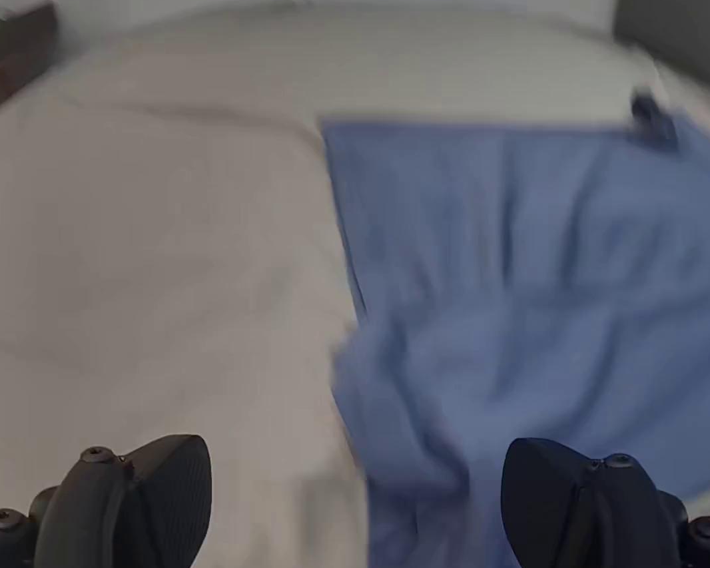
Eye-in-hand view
How far back from the lens is point (306,158)? A rough figure will do. 12 inches
If you stretched a string from point (256,144) straight to point (433,54), how long would it be? A rough figure will do. 15 inches
How far does the camera sit from point (433,54)? A rough figure will do. 21 inches
So how far away from us is point (256,144) in this picture? A rough figure will do. 13 inches
Report the depth value at point (367,288). A rough figure will do. 9 inches
